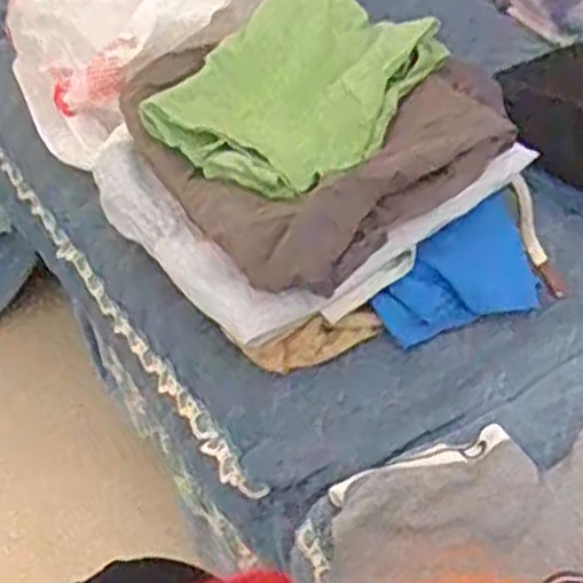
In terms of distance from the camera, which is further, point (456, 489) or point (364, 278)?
point (364, 278)

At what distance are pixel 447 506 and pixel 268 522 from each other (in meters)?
0.133

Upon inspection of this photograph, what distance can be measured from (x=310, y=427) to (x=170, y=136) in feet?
0.831

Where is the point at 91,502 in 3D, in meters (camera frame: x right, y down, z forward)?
(-0.292, 0.307, 1.290)

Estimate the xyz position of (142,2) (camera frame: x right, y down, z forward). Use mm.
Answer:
(-129, -249, 788)

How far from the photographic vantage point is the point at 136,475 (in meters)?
1.304

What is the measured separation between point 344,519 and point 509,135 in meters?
0.304

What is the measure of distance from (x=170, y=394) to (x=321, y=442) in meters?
0.160

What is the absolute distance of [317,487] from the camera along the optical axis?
0.585 metres

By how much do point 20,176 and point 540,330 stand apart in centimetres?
58.6

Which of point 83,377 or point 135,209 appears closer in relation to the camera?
point 135,209

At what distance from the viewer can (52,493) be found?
1.266 meters

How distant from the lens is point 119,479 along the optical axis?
129.1cm

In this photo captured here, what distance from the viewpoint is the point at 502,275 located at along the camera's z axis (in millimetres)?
680

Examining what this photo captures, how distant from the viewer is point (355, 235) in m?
0.606

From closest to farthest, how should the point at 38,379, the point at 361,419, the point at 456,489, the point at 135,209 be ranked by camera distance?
the point at 456,489, the point at 361,419, the point at 135,209, the point at 38,379

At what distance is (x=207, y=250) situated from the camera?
0.630 meters

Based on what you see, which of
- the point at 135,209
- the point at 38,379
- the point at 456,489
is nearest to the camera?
the point at 456,489

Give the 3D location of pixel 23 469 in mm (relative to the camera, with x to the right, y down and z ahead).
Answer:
(-382, 253, 1268)

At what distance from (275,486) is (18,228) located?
0.671 meters

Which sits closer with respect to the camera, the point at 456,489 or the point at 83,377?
the point at 456,489

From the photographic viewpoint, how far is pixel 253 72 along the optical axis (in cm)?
74.5

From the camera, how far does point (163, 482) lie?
1.316 m
